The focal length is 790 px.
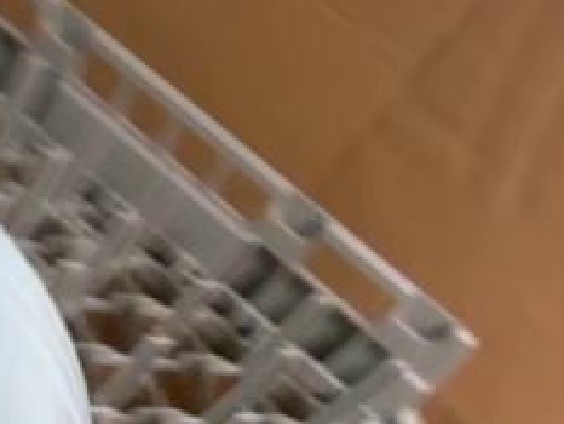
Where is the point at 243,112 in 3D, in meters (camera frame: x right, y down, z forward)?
(-0.029, -0.068, 0.560)

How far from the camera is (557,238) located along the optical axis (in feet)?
1.739

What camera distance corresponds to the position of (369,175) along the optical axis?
0.551 metres

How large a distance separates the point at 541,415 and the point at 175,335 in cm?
26.6

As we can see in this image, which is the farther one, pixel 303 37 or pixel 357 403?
pixel 303 37

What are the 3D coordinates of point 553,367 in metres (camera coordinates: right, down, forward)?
(0.172, 0.103, 0.568)

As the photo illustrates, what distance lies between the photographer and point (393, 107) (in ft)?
1.732

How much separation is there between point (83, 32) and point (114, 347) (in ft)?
0.642

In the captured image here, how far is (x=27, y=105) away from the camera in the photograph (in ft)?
1.626

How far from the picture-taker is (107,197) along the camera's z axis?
0.512 meters

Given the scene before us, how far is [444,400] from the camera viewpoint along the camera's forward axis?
1.987 feet

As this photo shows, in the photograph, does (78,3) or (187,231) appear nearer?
(187,231)

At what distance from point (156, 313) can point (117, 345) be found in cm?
3.4

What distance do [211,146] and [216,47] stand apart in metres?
0.090

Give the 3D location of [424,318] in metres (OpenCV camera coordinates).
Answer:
(0.081, 0.064, 0.497)

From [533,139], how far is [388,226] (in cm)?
10.4

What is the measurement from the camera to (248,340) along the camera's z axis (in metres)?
0.509

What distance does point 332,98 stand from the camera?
537mm

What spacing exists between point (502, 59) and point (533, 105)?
32 mm

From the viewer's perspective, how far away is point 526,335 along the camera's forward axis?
565mm

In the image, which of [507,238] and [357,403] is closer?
[357,403]
